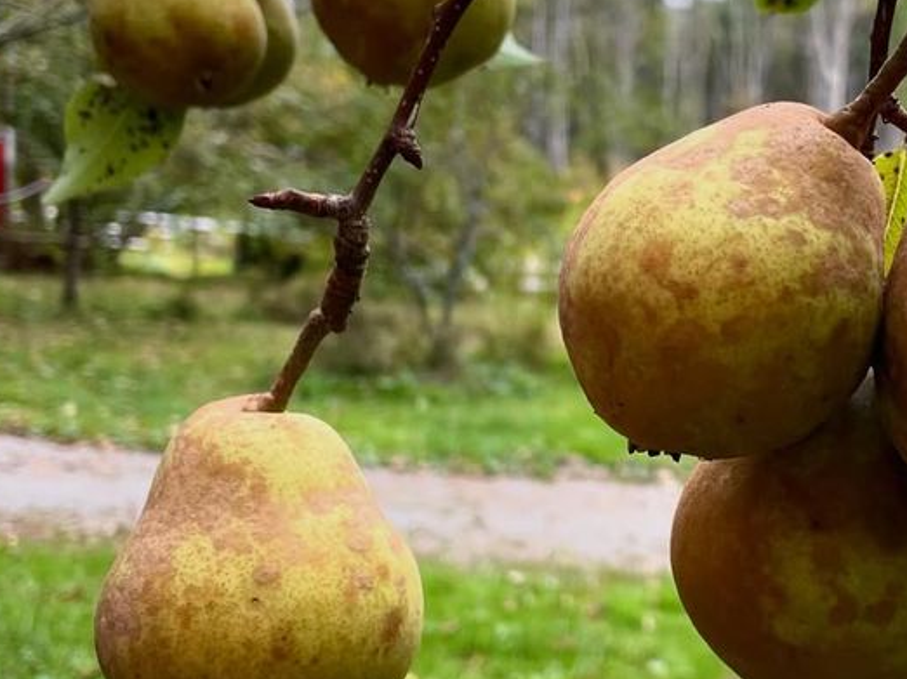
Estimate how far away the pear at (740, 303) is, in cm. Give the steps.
Endpoints: (738, 112), (738, 458)
Physical size ~ 6.2 cm
Size in pixels = 458 - 112 = 346 px
Focal length ~ 1460 px
Depth = focal length * physical size / size in pixels = 1460 * 6.2 / 346 = 26.2 cm
